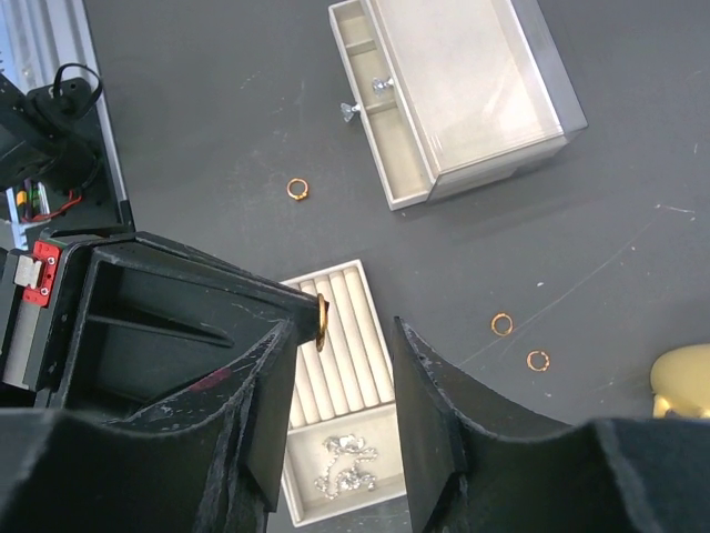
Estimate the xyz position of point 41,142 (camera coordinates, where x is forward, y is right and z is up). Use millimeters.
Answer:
(362, -264, 107)

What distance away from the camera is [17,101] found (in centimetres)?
34.6

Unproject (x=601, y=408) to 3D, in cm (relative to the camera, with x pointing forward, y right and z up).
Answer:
(43.9, 25.2, -14.1)

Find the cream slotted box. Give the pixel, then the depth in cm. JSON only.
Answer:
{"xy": [357, 378], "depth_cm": 43.6}

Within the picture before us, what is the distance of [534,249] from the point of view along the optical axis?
459mm

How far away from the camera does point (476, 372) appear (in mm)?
447

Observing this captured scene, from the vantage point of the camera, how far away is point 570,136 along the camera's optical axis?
382 millimetres

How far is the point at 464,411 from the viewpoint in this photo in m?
0.076

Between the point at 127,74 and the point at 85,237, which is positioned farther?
the point at 127,74

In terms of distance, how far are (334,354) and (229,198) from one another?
0.204 m

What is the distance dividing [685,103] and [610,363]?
29.7 centimetres

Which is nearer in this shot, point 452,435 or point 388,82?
point 452,435

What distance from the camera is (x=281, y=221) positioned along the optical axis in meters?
0.469

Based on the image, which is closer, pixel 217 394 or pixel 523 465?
pixel 523 465

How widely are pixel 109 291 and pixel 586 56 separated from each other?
53.7 centimetres

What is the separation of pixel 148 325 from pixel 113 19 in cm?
51.1

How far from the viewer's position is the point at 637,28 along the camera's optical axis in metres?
0.483

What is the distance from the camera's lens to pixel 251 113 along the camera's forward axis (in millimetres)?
483
